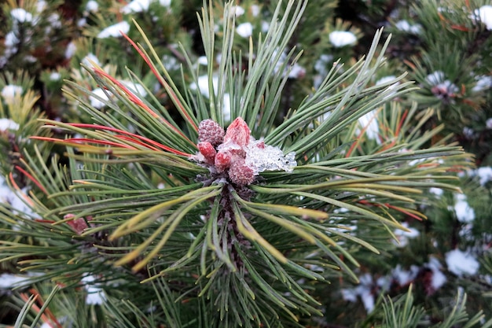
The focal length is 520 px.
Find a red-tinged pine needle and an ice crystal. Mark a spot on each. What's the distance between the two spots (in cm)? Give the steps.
Red-tinged pine needle: pixel (133, 135), depth ≈ 16.2 cm
Ice crystal: pixel (268, 157), depth ≈ 16.9 cm
Difference across the image ≈ 4.3 cm
Depth difference = 16.9 - 16.2 = 0.7 cm
Distance = √(difference across the image² + depth difference²) = √(4.3² + 0.7²) = 4.4 cm
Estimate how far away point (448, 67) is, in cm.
28.8
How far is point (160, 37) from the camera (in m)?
0.317
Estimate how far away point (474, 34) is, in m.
0.276
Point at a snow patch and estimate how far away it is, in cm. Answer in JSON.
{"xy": [370, 125], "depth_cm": 27.5}
